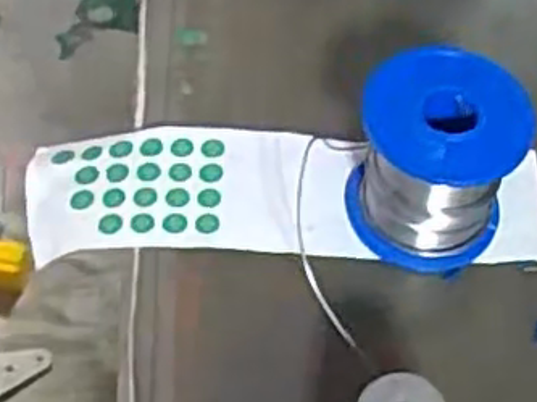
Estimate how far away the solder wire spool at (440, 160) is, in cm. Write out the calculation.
Edge pixels: (437, 46), (437, 273)
Real size ≈ 9.1 cm
Size in the image = 273 − 46 = 227 px
Focal length ≈ 980 px
Distance = focal length × real size ÷ size in the image = 980 × 9.1 ÷ 227 = 39.3 cm
